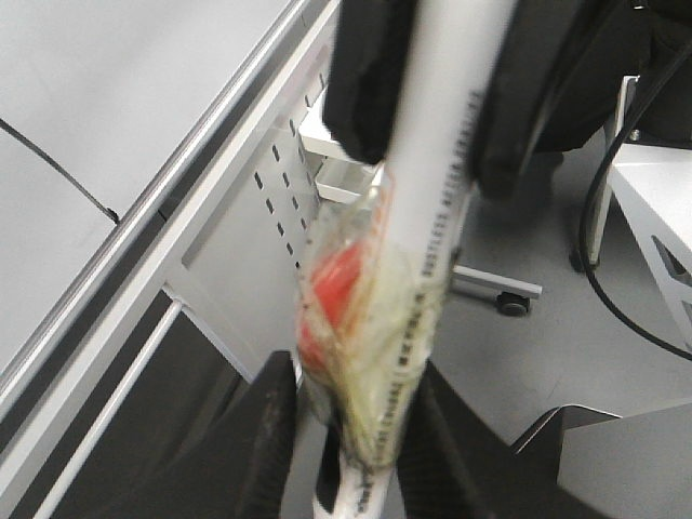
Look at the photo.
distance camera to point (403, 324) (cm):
8
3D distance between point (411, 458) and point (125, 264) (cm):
34
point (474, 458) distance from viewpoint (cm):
7
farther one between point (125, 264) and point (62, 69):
point (125, 264)
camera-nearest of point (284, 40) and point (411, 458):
point (411, 458)
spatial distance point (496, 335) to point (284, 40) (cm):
84
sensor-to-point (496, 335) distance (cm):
115
